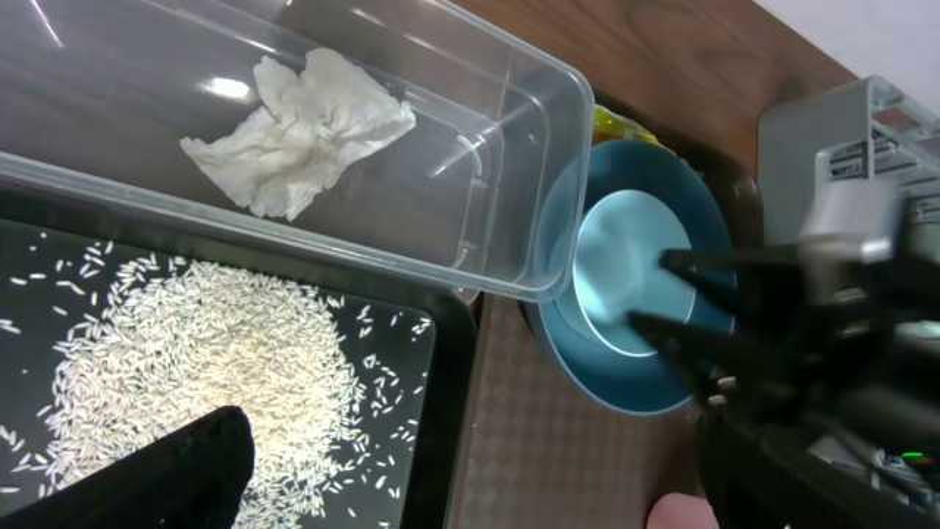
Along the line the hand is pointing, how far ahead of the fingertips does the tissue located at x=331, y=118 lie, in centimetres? 21.0 cm in the pointing direction.
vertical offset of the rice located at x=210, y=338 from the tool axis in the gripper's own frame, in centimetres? The up/down move of the end effector in its own frame that lines it up with the rice located at x=210, y=338 is 7.7 cm down.
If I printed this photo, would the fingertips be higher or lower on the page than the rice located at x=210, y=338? In the photo, the fingertips appear lower than the rice located at x=210, y=338.
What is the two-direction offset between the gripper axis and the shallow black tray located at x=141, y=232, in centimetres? It's 17.3 cm to the left and 2.1 cm down.
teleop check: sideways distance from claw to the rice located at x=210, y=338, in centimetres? Estimate: 14.3 cm to the left.
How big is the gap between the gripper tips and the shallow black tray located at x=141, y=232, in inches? 9.2 in away.
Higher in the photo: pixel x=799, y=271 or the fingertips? In the photo, pixel x=799, y=271 appears higher than the fingertips.
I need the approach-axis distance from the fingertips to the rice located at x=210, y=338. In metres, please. 0.143 m.
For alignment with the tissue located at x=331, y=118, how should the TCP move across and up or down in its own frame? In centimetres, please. Aligning the claw with the tissue located at x=331, y=118 in the tool frame takes 8.1 cm to the left and 2.8 cm up.
